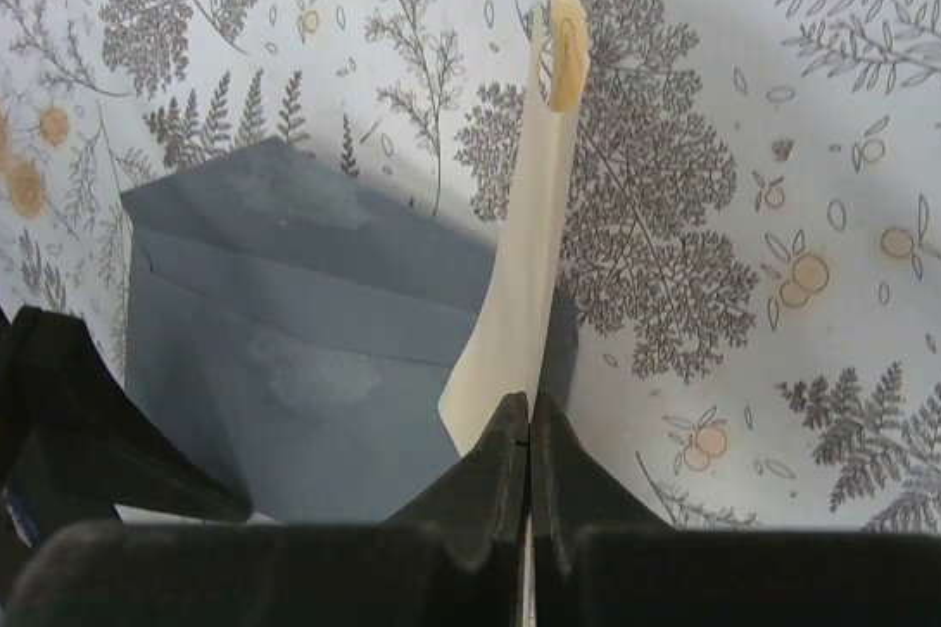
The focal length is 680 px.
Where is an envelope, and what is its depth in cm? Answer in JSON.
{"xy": [301, 313], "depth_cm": 27.3}
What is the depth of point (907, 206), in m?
0.186
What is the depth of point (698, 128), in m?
0.206
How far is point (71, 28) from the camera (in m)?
0.311
